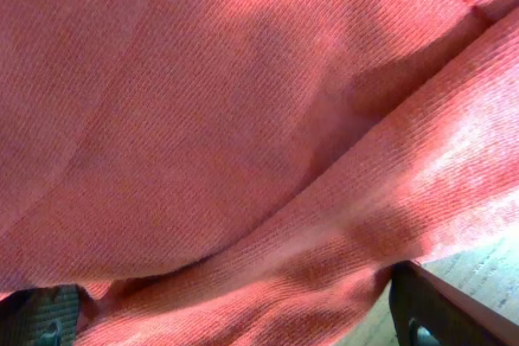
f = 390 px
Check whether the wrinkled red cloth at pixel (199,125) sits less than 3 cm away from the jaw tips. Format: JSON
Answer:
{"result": false}
